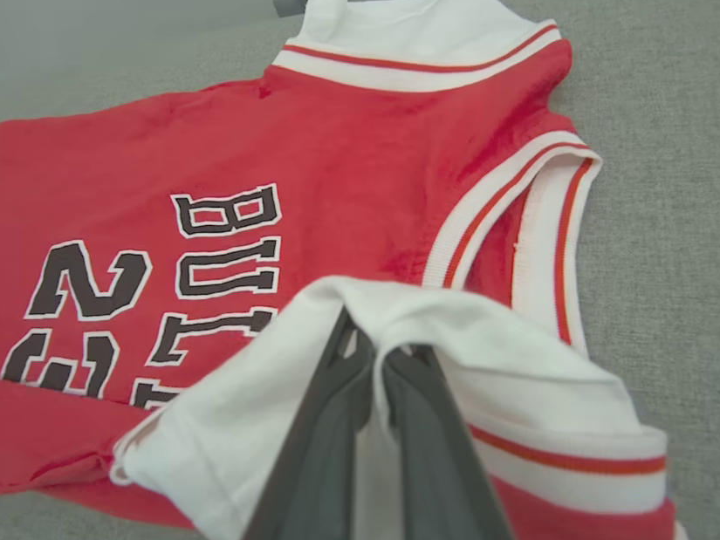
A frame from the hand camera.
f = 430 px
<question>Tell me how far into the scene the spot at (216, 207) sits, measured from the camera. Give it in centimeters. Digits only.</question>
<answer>22.1</answer>
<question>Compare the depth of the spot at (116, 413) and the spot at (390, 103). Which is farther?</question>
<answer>spot at (390, 103)</answer>
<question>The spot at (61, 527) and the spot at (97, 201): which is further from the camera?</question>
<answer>spot at (97, 201)</answer>
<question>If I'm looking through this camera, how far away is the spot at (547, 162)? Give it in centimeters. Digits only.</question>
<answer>17.9</answer>
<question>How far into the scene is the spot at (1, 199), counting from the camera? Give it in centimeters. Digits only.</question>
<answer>28.5</answer>
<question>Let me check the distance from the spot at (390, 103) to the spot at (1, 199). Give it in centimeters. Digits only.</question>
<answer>27.1</answer>
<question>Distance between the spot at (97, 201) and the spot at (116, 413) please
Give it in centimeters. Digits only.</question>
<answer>13.7</answer>
